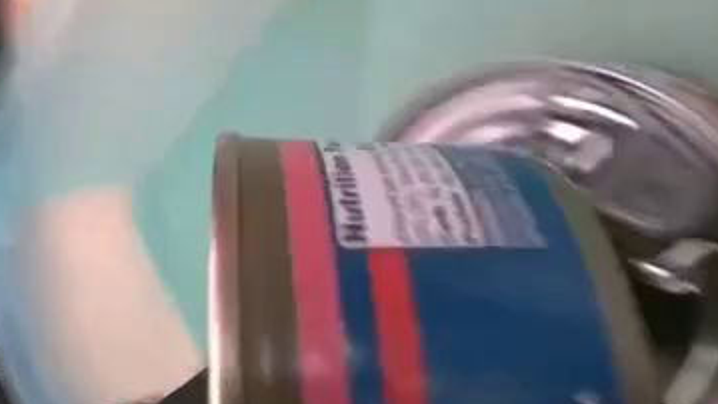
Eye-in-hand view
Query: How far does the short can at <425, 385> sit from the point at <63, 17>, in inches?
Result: approx. 10.1 inches
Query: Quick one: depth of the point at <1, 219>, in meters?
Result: approx. 0.333 meters
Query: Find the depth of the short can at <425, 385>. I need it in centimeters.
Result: approx. 6.3 centimeters
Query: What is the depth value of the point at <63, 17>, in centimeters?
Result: approx. 26.5 centimeters
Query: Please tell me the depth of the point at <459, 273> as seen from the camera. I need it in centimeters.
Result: approx. 7.1 centimeters
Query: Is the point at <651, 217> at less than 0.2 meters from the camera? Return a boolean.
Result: true
